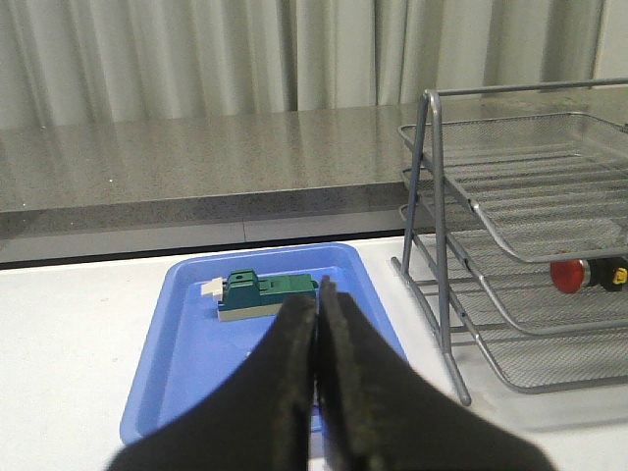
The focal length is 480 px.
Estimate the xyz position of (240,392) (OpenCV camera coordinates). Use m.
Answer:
(-0.011, 0.026, 0.071)

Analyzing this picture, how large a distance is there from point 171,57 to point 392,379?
126.8cm

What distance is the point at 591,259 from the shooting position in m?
0.374

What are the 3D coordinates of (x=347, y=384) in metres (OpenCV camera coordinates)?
(0.005, 0.026, 0.073)

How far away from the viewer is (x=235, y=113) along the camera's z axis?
128.1 centimetres

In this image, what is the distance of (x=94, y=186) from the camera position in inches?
31.20

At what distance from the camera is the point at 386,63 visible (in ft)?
4.154

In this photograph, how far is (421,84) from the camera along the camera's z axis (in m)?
1.316

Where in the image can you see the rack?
(530,255)

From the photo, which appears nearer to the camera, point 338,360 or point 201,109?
point 338,360

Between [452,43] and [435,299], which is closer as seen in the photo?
[435,299]

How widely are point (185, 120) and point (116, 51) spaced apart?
0.236 meters

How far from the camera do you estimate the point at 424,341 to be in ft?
1.763

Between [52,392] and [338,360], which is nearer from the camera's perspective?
[338,360]

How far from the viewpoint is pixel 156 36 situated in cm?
120.3

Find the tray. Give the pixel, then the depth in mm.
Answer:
(176, 373), 505 mm

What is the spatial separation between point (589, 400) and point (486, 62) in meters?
1.036

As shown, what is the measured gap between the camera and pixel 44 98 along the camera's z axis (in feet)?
4.081

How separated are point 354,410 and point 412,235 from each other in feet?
1.871

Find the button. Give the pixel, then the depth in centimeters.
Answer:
(585, 274), 41.1 centimeters
